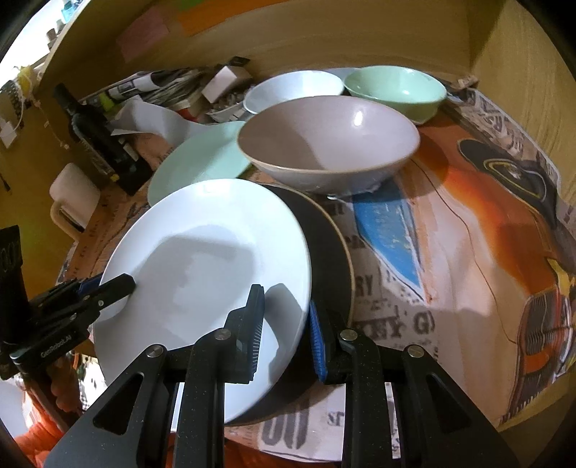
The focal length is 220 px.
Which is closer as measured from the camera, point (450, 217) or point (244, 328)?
point (244, 328)

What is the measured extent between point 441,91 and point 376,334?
11.49 inches

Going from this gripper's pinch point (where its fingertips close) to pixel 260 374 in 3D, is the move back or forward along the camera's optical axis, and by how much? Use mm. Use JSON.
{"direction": "back", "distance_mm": 35}

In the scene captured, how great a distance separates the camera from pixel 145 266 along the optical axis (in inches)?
6.95

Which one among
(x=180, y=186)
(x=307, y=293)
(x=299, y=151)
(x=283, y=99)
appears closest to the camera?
(x=307, y=293)

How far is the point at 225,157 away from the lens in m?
0.284

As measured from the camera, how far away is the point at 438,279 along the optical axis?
11.5 centimetres

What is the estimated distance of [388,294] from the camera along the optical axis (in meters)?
0.125

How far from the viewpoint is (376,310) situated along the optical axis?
12.3cm

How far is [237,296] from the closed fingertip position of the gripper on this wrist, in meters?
0.030

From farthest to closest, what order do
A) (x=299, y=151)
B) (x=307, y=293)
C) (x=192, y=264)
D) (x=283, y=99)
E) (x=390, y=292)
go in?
(x=283, y=99) → (x=299, y=151) → (x=192, y=264) → (x=390, y=292) → (x=307, y=293)

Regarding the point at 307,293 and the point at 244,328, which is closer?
the point at 244,328

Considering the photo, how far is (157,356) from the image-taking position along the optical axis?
0.201 feet

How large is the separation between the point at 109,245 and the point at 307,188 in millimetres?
311

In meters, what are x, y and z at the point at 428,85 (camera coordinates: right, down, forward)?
(0.207, -0.211, 0.205)

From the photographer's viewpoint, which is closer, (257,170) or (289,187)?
(289,187)

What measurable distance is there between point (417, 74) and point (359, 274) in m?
0.313

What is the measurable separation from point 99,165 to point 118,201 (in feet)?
0.322

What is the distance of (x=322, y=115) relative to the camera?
217 mm

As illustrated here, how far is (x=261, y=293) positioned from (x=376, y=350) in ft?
0.216

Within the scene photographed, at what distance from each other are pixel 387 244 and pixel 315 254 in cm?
5.6

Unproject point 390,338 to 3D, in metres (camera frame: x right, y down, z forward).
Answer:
(0.063, 0.060, 0.107)

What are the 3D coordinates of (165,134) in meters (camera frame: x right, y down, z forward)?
(-0.198, -0.172, 0.311)

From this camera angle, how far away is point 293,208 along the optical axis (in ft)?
0.524

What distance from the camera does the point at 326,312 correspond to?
9.3 centimetres

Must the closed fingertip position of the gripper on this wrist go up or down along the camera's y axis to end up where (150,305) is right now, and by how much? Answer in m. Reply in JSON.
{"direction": "down", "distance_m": 0.022}

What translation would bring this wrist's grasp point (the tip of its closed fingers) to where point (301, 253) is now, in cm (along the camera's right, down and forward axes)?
(0.9, -2.7, -1.2)
